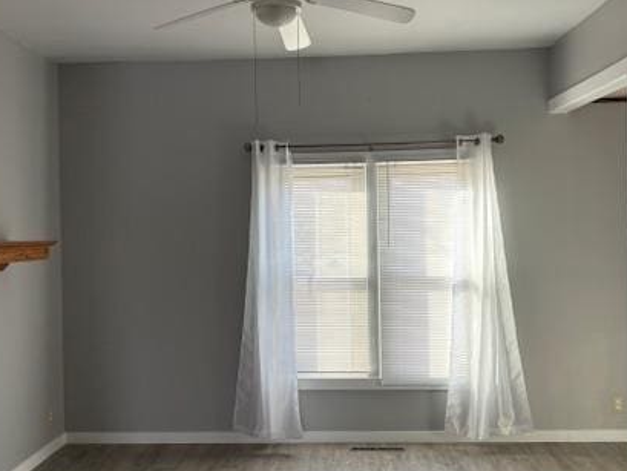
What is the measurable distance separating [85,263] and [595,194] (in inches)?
140

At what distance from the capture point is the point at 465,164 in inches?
190

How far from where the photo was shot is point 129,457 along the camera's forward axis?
470 centimetres

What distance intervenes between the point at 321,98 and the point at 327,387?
6.54 ft

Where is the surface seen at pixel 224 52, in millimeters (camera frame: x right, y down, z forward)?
(-598, -1224, 4829)

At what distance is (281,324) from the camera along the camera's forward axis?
15.7 ft

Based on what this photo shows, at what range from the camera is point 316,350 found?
4.96 meters

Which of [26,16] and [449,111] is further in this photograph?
[449,111]

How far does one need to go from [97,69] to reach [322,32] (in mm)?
1709

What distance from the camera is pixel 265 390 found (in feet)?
15.6

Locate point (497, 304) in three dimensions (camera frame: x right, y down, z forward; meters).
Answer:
(1.20, 0.45, 4.74)

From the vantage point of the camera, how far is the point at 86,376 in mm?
5032

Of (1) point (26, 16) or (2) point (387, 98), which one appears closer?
(1) point (26, 16)

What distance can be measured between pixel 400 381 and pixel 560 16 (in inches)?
98.7

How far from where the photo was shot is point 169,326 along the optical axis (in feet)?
16.4

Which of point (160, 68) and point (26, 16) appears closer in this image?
point (26, 16)

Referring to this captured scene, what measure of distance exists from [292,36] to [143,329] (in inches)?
97.4

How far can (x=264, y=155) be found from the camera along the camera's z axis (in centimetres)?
485

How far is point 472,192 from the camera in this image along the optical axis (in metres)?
4.79

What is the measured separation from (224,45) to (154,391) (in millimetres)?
2414

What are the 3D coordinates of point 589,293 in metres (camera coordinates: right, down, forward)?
(1.86, 0.39, 4.90)
